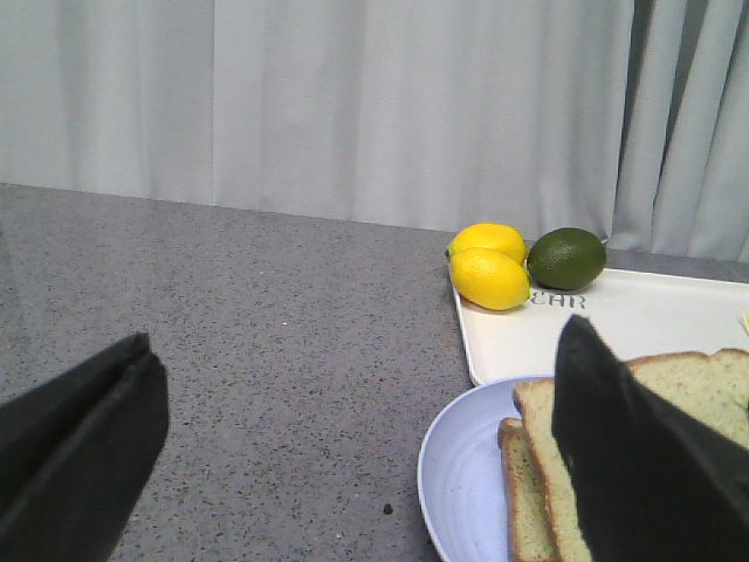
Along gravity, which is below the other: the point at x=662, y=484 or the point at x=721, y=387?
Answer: point at x=721, y=387
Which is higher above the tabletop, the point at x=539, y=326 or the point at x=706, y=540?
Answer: point at x=706, y=540
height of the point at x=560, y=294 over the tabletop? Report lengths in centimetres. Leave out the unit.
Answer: 0.0
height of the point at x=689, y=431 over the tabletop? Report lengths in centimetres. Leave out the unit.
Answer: 22.3
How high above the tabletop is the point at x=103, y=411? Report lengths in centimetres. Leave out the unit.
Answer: 21.4
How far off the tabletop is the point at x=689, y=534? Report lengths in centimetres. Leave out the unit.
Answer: 21.4
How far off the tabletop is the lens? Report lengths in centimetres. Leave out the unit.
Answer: 26.8
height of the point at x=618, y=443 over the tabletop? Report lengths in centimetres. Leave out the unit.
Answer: 21.3
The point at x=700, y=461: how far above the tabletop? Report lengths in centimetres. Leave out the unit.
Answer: 22.3
